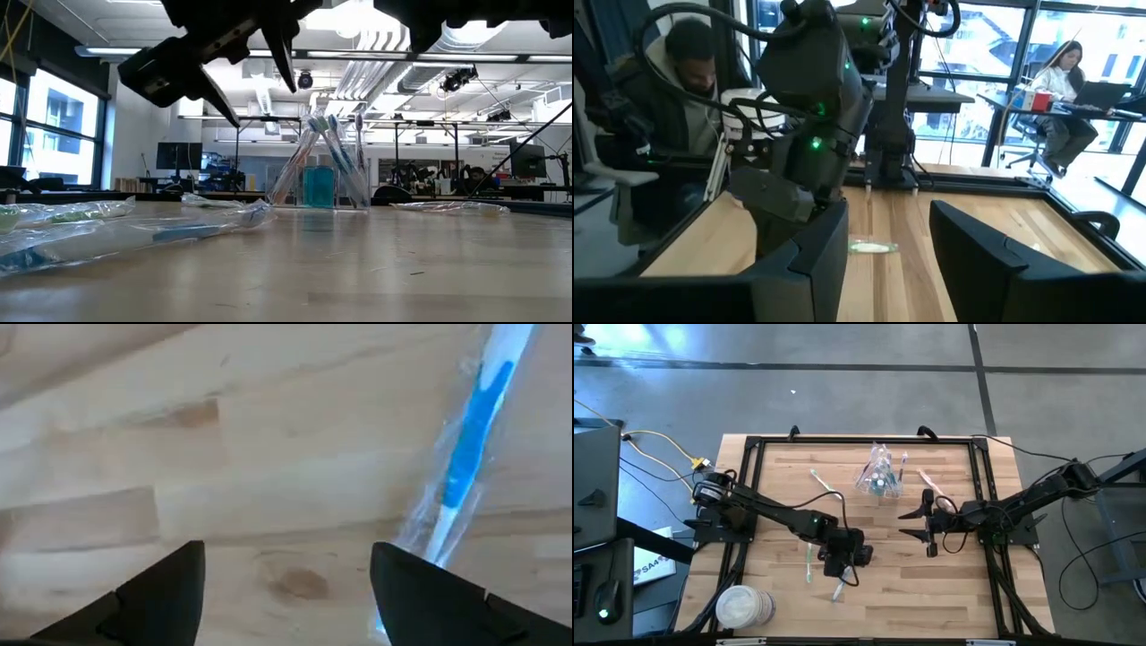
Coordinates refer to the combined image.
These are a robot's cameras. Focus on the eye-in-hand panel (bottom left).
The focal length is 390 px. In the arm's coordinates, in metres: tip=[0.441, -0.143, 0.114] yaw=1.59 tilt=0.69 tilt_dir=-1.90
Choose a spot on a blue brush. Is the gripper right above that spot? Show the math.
Blue brush: at (472, 442)
Where the gripper would land: (407, 514)
Error right in the picture ~ 0.026 m
Error up in the picture ~ 0.033 m
Picture right, in the arm's axes = (cos(yaw), sin(yaw)) = (cos(1.59), sin(1.59)) = (-0.019, 1.000)
Picture up, in the arm's axes = (-sin(yaw), cos(yaw)) = (-1.000, -0.019)
Move = error right * picture right + error up * picture up = 0.026 * (-0.019, 1.000) + 0.033 * (-1.000, -0.019) = (-0.033, 0.025) m
New position = tip + move = (0.441, -0.143) + (-0.033, 0.025) = (0.408, -0.118) m
Length of the move = sqrt((-0.033)**2 + 0.025**2) = 0.041 m
Lined up (within 0.02 m)? 0.041 >= 0.02, so no
